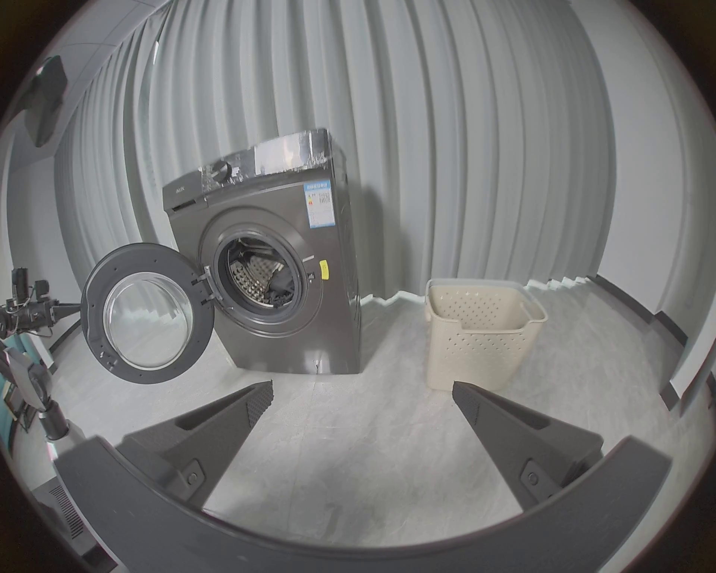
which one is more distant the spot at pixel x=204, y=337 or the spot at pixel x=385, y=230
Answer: Of the spot at pixel x=204, y=337 and the spot at pixel x=385, y=230, the camera is farther from the spot at pixel x=385, y=230.
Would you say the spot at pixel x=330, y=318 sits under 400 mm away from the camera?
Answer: No.
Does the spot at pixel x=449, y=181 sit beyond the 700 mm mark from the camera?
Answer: Yes.
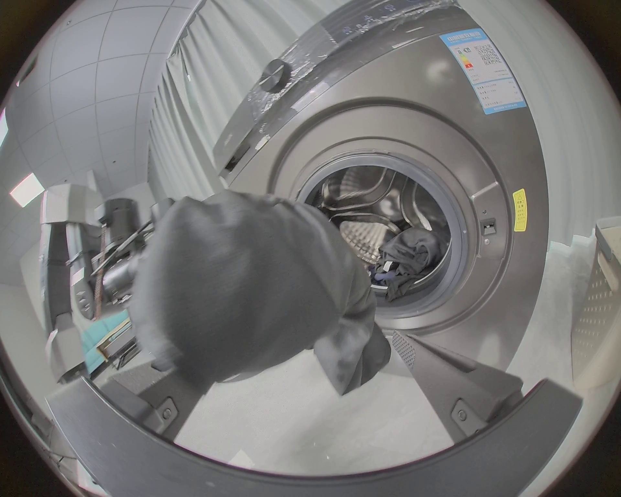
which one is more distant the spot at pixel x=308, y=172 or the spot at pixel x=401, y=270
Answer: Of the spot at pixel x=308, y=172 and the spot at pixel x=401, y=270, the camera is farther from the spot at pixel x=401, y=270.
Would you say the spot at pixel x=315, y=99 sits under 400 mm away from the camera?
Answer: Yes.
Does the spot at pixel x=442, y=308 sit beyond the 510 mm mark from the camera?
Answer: No.
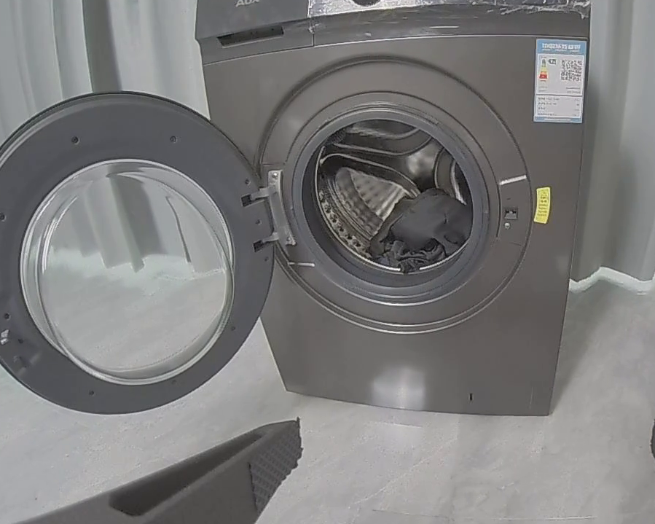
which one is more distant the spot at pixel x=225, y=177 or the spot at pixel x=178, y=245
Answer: Of the spot at pixel x=225, y=177 and the spot at pixel x=178, y=245, the camera is farther from the spot at pixel x=178, y=245.
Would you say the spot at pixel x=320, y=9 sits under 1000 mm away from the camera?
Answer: Yes.
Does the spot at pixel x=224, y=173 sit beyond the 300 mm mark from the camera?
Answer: Yes.
